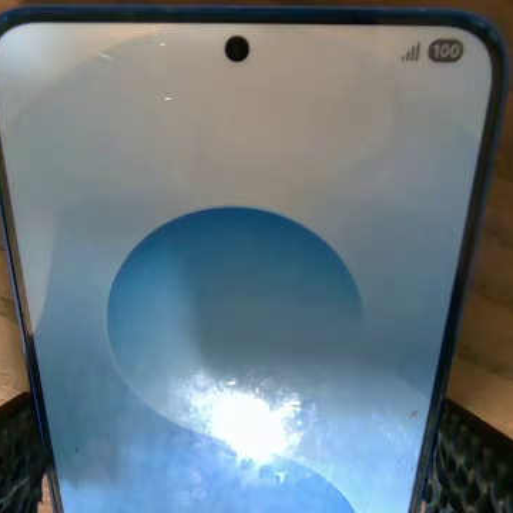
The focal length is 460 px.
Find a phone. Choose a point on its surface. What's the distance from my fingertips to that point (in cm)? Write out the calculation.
Where the fingertips would meet: pixel (233, 421), depth ≈ 9.5 cm
Phone: pixel (242, 147), depth ≈ 6.7 cm
Ahead = object depth − fingertip depth = 6.7 − 9.5 = -2.8 cm
Right of the fingertips ≈ 0.2 cm
Down from the fingertips ≈ -5.0 cm
Straight-line distance = √(ahead² + right² + down²) = √((-2.8)² + 0.2² + (-5.0)²) = 5.7 cm
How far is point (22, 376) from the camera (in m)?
0.093
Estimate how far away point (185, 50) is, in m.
0.063
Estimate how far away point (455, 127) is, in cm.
6.6
